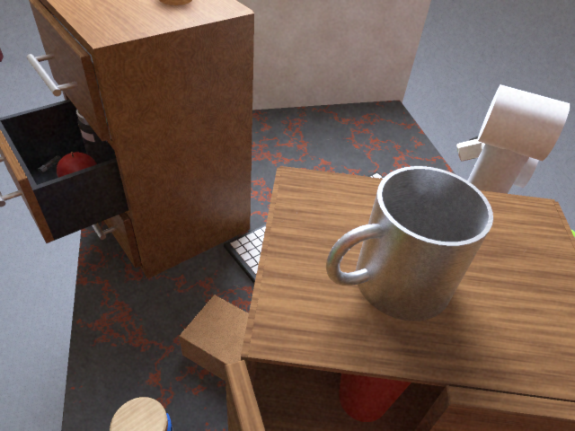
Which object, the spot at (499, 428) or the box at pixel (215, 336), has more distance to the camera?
the box at pixel (215, 336)
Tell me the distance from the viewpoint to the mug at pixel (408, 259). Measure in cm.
30.9 centimetres
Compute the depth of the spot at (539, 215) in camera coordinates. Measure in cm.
45.1 centimetres
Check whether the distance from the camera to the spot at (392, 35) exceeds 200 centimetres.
no
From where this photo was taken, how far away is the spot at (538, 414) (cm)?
30.9 centimetres
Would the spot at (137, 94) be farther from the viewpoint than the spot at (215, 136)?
no
